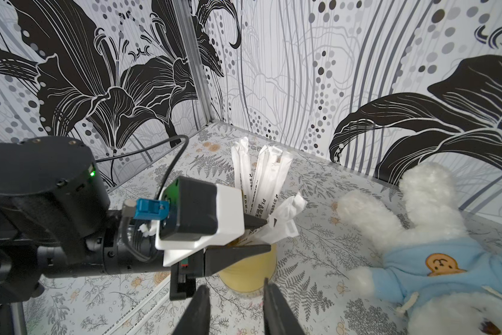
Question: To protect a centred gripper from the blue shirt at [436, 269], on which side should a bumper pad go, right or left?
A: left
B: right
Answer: B

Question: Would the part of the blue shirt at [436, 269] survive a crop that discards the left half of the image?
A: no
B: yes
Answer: B

